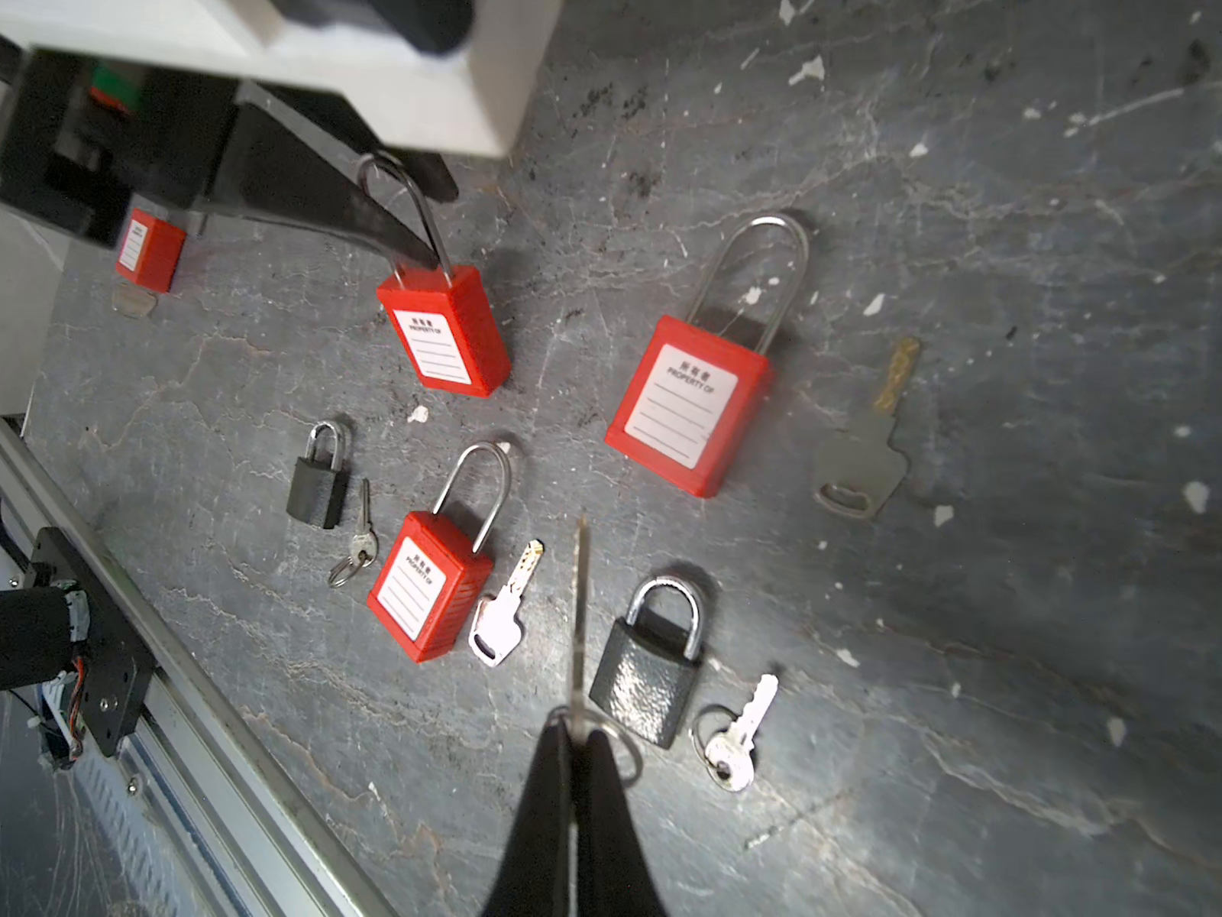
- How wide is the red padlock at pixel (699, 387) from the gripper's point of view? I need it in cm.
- 3.9 centimeters
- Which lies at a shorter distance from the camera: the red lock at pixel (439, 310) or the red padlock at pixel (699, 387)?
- The red padlock
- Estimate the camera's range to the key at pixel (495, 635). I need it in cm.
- 21.4 centimeters
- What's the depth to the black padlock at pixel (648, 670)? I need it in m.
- 0.172 meters
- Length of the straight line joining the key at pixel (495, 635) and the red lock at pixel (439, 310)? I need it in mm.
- 123 millimeters
